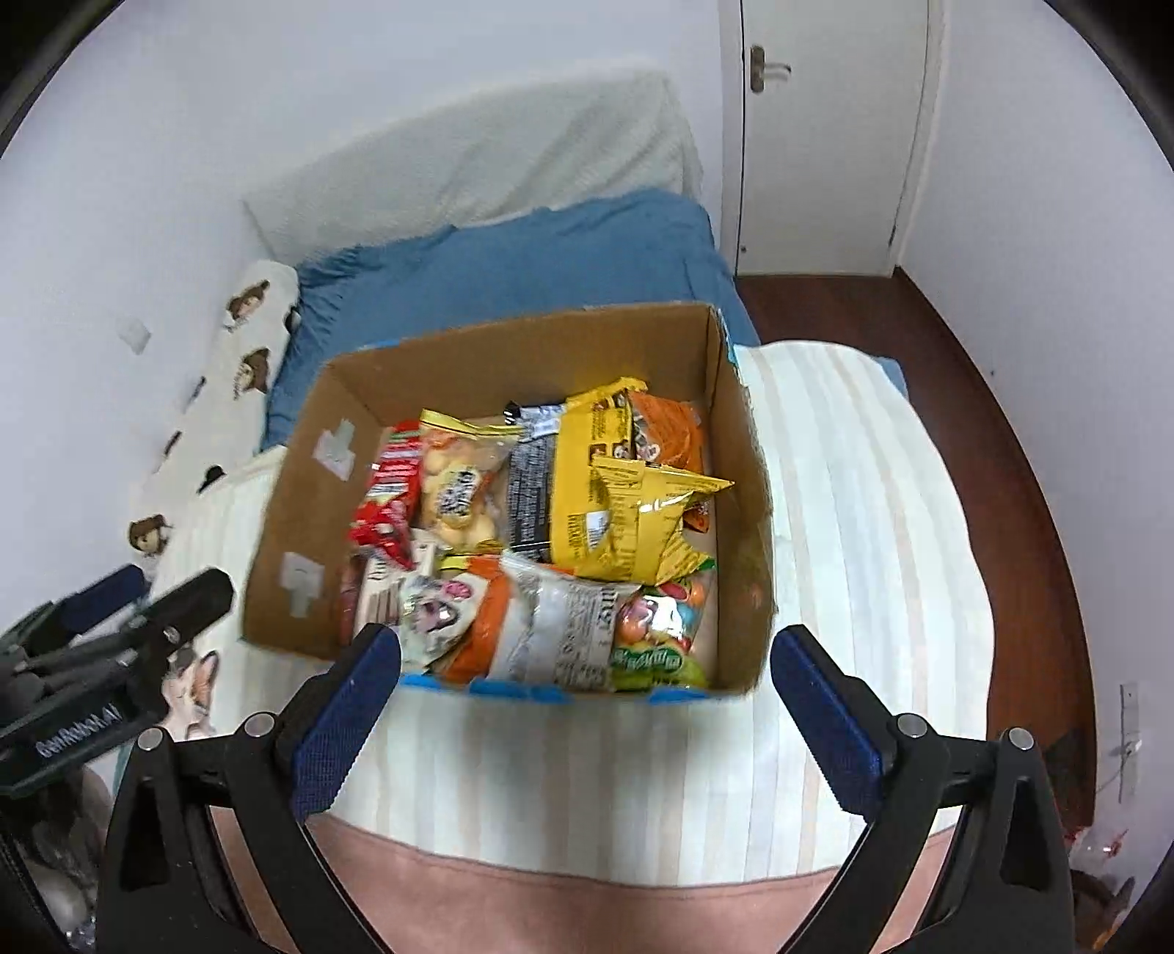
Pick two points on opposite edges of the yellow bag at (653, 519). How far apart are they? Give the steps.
Physical span ≈ 7.7 cm
Edges: (641, 582), (663, 467)
Apparent span = √((663 - 641)² + (582 - 467)²) = 117 px
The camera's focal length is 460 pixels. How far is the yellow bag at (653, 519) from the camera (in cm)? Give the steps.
Distance = focal length × physical span / apparent span = 460 × 7.7 / 117 = 30.3 cm
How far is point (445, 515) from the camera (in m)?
0.37
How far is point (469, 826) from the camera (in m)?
0.29
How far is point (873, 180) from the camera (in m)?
1.25
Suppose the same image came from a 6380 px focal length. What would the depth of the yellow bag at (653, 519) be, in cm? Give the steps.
Distance = focal length × physical span / apparent span = 6380 × 7.7 / 117 = 419.9 cm
